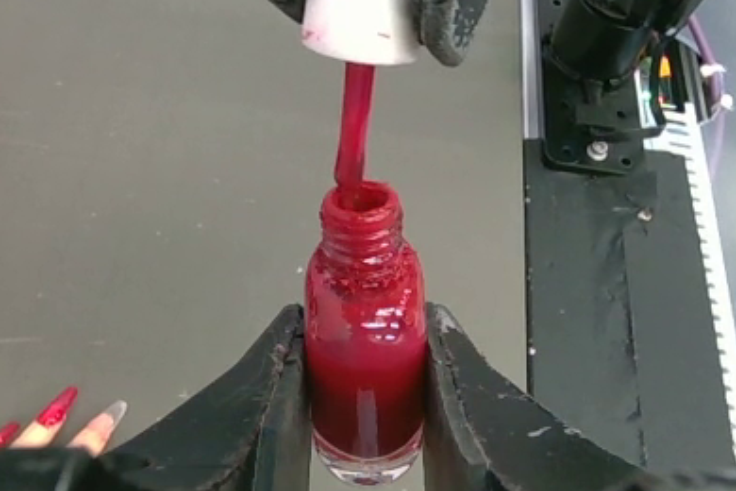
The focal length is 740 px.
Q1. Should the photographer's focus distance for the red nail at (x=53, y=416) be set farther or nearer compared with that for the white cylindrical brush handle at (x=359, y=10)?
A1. farther

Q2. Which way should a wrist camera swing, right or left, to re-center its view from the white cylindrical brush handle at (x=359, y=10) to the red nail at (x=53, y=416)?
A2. left

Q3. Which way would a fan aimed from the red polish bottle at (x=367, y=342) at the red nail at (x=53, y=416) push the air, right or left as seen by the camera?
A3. left

